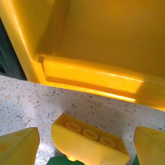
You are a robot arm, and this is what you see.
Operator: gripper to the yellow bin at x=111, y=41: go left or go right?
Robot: Right
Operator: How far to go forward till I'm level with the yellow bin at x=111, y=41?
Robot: 61 millimeters
